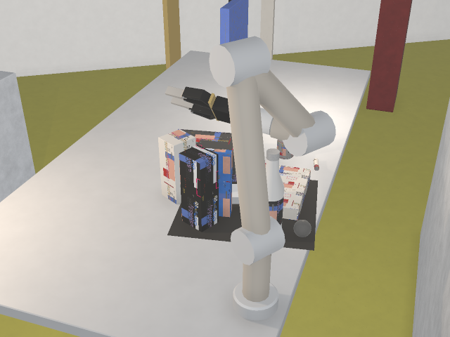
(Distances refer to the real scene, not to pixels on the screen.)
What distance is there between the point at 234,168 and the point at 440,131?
2.486 meters

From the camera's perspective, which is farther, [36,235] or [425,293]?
[425,293]

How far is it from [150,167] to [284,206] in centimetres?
45.5

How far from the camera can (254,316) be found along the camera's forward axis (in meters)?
1.125

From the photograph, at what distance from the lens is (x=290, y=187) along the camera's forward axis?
4.943 ft

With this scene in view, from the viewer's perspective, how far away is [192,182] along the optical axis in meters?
1.342

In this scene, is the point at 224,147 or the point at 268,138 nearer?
the point at 224,147

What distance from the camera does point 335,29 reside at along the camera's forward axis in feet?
16.388

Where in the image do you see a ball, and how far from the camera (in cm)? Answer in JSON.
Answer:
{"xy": [302, 228], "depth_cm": 134.9}

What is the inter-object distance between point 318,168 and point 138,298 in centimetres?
70.5

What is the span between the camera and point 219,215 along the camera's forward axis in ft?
4.758

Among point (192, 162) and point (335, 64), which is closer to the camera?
point (192, 162)

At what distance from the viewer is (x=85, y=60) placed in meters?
4.567

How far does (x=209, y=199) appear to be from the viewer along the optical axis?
1.367 meters

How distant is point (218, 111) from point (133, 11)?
3.604 m

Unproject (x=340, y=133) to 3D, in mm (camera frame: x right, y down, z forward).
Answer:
(383, -115, 1864)

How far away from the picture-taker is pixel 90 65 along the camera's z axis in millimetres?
4597

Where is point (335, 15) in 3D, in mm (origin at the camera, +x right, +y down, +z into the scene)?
(971, -1341, 4929)
